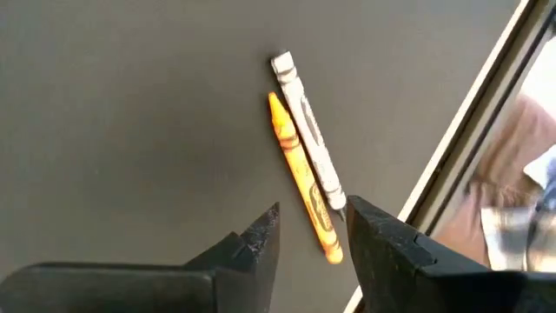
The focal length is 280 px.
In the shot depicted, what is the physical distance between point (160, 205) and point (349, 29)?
0.12 meters

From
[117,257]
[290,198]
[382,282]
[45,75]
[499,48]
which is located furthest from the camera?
[499,48]

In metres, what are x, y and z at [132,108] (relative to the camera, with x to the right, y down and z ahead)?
(-0.055, -0.019, 0.103)

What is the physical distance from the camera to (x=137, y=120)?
105 mm

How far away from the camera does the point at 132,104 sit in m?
0.10

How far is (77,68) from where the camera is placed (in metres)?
0.09

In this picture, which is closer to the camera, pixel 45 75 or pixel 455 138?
pixel 45 75

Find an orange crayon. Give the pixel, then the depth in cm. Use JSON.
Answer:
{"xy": [302, 177], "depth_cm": 12.9}

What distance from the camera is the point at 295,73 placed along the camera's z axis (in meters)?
0.12

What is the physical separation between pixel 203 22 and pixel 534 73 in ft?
0.72

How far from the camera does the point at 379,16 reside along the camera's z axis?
13.4 centimetres

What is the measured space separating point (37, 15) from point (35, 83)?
2.1cm

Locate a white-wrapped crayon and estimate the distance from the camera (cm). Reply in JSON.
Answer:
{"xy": [309, 130], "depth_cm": 12.8}

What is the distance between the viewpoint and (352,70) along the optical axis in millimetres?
136

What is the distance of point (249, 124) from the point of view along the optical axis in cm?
12.2

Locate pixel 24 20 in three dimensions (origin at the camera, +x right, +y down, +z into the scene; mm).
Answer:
(-79, -43, 87)

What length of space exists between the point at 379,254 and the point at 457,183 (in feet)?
0.47

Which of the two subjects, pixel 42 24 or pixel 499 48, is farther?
pixel 499 48

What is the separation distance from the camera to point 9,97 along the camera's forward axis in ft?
0.29
